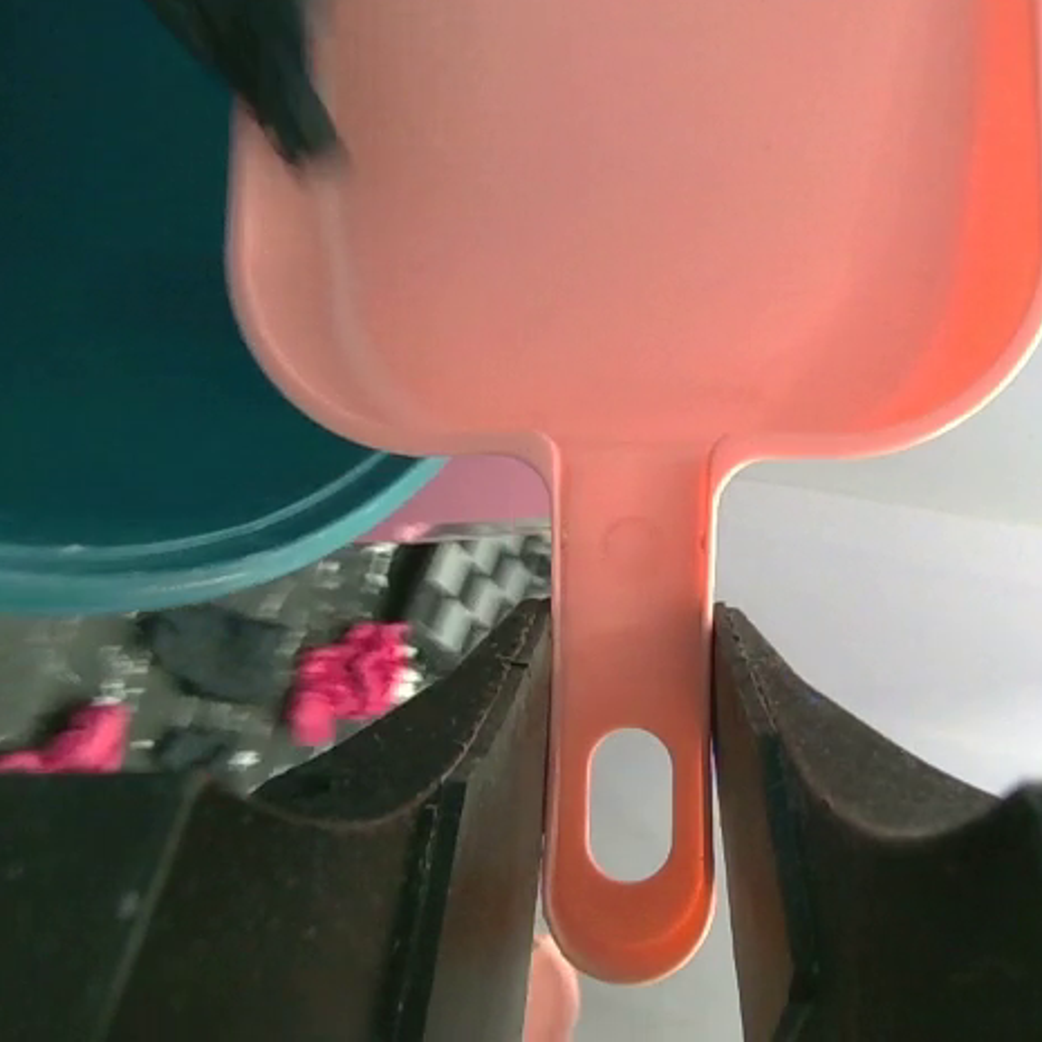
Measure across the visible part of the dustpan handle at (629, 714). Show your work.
True size ≈ 7.9 cm
Opposite edges: (629, 451), (629, 980)
Size in the image = 980 - 451 = 529 px
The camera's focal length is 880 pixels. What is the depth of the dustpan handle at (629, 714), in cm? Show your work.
Distance from the camera = focal length * true size / size in the image = 880 * 7.9 / 529 = 13.1 cm
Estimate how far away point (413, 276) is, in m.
0.159
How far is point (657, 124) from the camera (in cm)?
16.0
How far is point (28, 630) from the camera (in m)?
0.395
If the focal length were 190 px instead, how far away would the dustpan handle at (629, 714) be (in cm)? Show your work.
Distance from the camera = focal length * true size / size in the image = 190 * 7.9 / 529 = 2.8 cm
